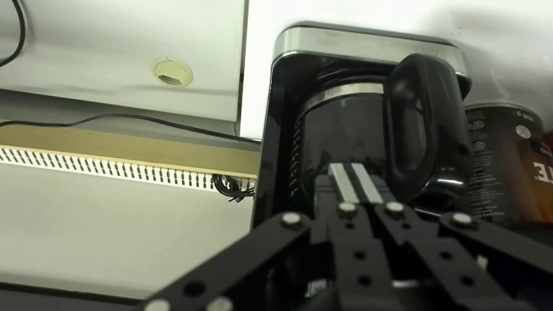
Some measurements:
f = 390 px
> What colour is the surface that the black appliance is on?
White
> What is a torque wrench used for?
It is used to tighten a nut or bolt to a set torque.
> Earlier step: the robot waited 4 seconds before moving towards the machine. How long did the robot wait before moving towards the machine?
4 seconds
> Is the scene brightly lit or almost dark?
Brightly lit
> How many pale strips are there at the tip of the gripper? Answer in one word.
Two
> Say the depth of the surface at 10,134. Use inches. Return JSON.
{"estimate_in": 26.9}
